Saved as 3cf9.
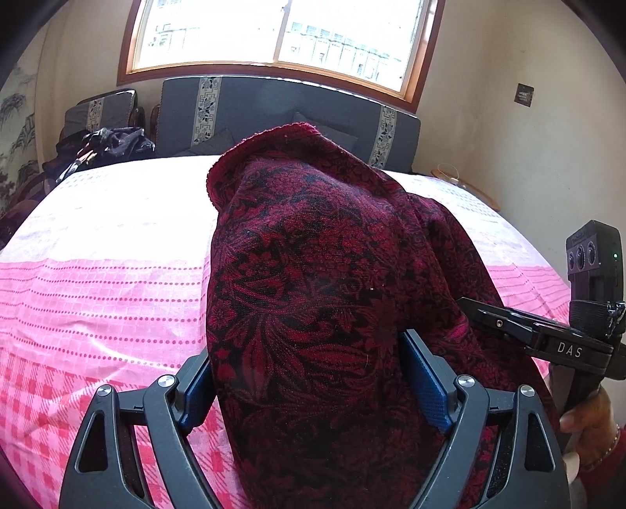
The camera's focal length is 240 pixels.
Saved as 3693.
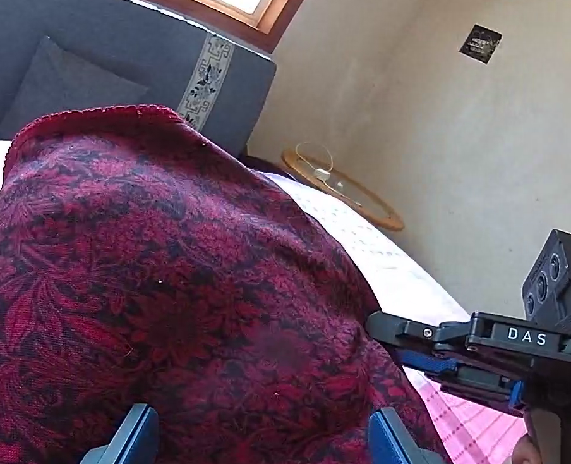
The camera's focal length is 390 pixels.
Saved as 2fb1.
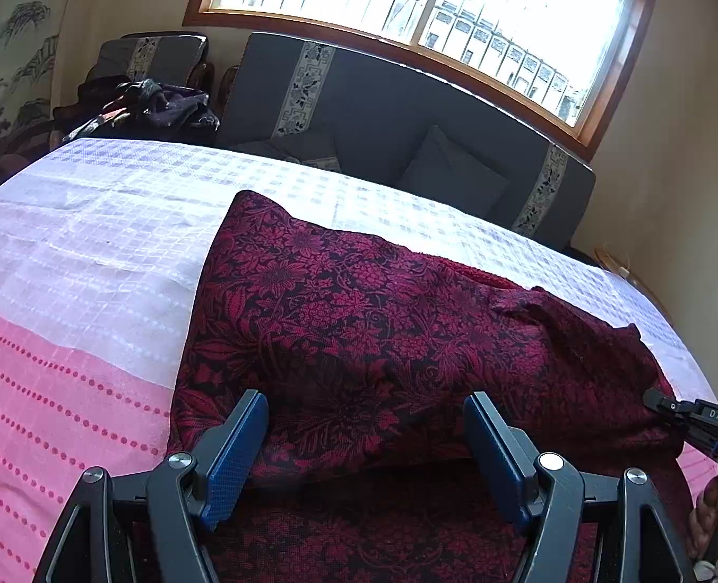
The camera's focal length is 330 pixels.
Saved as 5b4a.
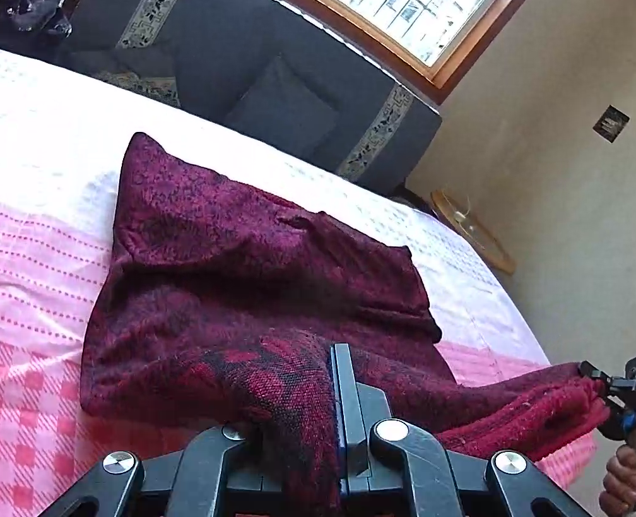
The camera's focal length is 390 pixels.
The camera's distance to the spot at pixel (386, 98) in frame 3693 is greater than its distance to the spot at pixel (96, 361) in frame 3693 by 168.9 cm.
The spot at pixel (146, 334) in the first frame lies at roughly 14.5 cm from the camera.
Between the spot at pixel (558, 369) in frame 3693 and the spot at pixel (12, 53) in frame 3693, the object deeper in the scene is the spot at pixel (12, 53) in frame 3693.
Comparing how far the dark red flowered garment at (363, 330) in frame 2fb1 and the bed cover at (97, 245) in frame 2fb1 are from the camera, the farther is the bed cover.
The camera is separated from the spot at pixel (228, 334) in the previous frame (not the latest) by 13.1 cm.
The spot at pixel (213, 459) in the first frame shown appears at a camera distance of 9.8 cm.
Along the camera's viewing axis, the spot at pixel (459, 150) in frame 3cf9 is 152.4 cm out.
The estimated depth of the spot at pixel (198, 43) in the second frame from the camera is 112.2 cm.
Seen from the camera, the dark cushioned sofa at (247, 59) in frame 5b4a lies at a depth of 121.1 cm.
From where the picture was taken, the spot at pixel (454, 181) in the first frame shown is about 122.7 cm away.
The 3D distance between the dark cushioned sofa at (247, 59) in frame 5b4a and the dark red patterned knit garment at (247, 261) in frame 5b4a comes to 112.0 cm.
